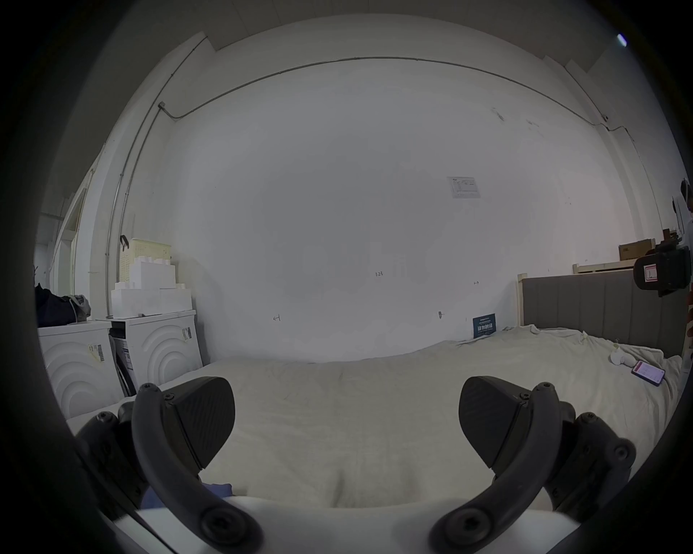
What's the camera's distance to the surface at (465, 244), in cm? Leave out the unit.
113.3

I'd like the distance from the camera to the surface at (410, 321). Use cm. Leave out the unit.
113.4

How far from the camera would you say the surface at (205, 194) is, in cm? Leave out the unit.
129.9

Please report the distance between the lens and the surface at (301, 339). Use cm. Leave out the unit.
117.7

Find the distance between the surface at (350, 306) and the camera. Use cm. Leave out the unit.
116.7

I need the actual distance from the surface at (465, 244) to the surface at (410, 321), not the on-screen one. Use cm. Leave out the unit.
58.6

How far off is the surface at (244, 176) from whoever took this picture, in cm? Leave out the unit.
127.3

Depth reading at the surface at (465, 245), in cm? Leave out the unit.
113.3

